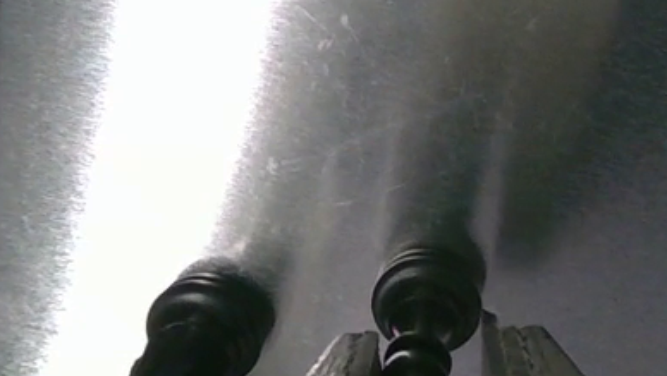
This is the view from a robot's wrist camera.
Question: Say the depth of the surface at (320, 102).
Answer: Somewhere near 0.102 m.

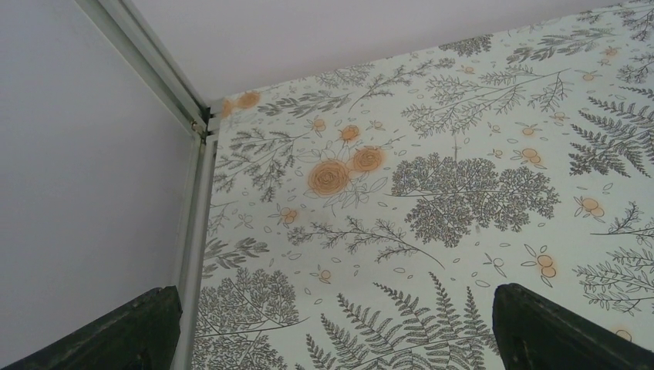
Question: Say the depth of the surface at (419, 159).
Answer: Somewhere near 0.306 m.

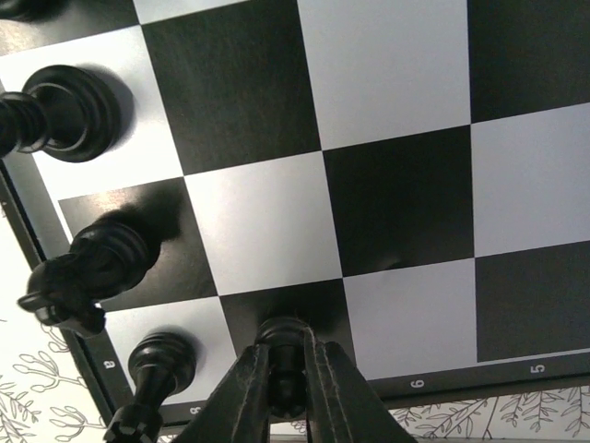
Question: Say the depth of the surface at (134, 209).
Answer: Somewhere near 0.092 m.

